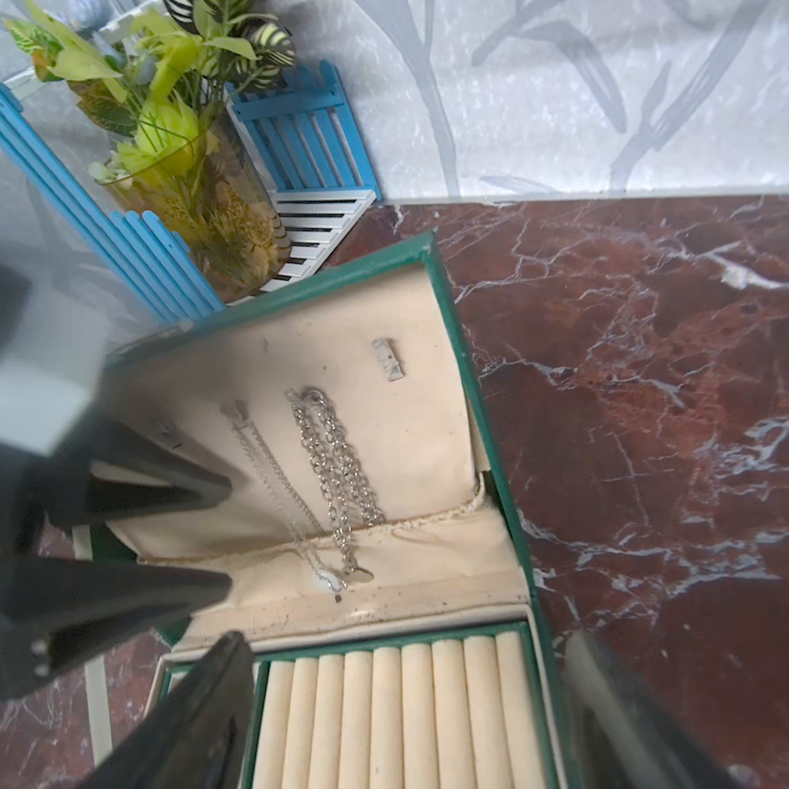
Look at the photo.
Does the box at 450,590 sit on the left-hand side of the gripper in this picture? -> no
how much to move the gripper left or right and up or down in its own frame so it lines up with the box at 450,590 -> 20 mm right, then 88 mm down
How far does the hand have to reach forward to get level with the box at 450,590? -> roughly 93 mm
